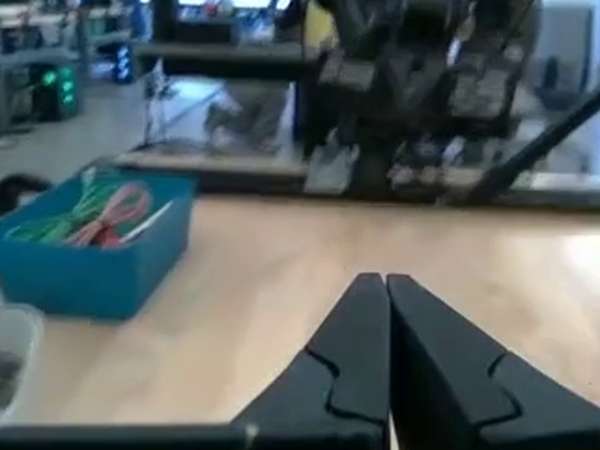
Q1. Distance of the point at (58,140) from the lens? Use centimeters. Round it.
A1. Estimated at 428 cm.

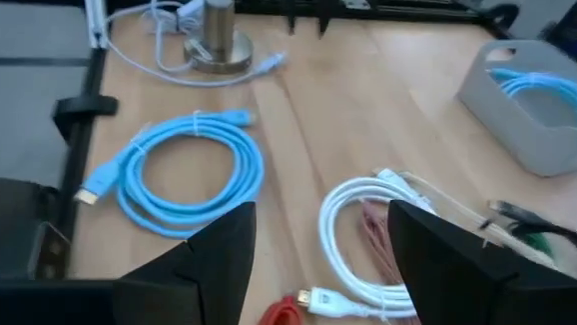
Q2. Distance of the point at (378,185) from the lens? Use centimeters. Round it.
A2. Estimated at 33 cm.

